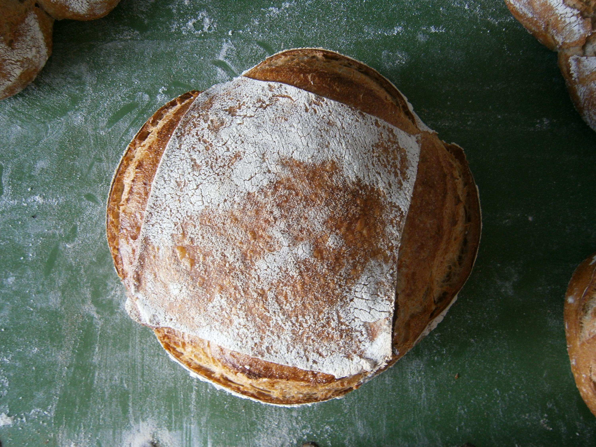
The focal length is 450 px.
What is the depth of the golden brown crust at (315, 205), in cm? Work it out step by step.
Endpoints: (105, 226), (481, 226)
Physical size ≈ 29.0 cm
Size in the image = 481 - 105 = 376 px
Depth = focal length * physical size / size in the image = 450 * 29.0 / 376 = 34.7 cm
